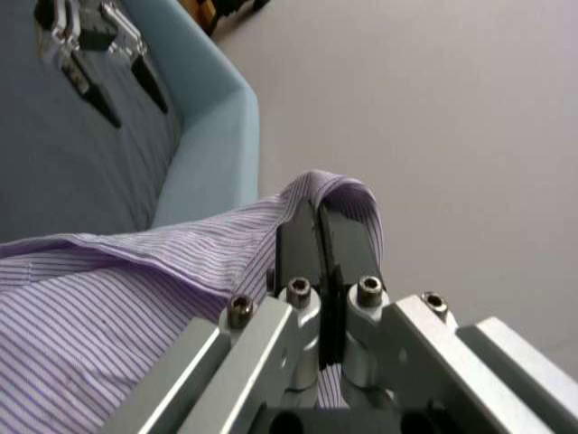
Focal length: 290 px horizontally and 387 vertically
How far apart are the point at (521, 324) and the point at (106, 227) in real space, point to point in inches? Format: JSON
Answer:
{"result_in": 37.9}
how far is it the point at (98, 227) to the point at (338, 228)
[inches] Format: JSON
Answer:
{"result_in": 34.3}
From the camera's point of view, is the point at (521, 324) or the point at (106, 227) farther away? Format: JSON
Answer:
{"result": "point at (106, 227)"}
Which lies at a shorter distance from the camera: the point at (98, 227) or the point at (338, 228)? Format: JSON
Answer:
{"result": "point at (338, 228)"}
